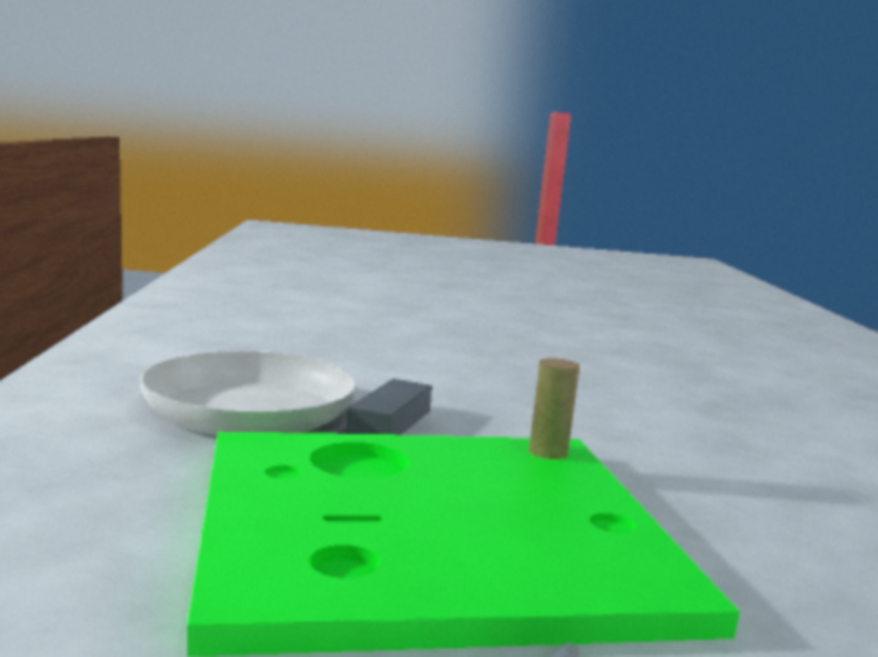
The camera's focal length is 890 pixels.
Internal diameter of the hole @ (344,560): 3 cm
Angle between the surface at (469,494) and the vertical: 90 degrees
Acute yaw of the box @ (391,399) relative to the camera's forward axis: 18 degrees
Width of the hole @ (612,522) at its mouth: 2 cm
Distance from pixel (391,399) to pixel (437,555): 20 cm
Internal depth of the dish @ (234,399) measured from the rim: 2 cm
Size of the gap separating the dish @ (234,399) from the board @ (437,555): 1 cm
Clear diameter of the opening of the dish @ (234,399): 13 cm
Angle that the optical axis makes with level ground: 13 degrees
